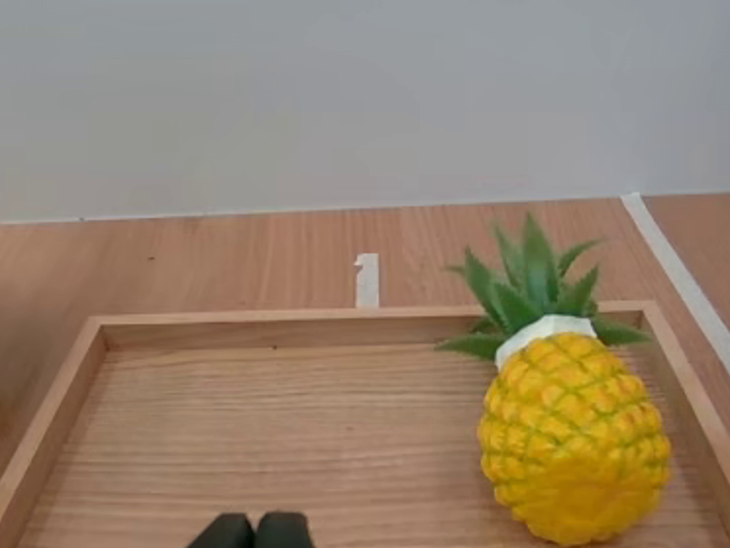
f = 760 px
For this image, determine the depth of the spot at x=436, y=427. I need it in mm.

About 302mm from the camera.

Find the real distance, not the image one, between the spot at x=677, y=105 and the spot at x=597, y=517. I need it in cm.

Around 30.9cm.

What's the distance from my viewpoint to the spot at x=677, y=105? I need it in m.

It's 0.460m away.

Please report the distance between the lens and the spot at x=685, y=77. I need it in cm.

It's roughly 45.2cm from the lens.

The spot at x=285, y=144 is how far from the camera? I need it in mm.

472mm or so.

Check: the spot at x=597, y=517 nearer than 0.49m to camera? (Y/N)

Y.

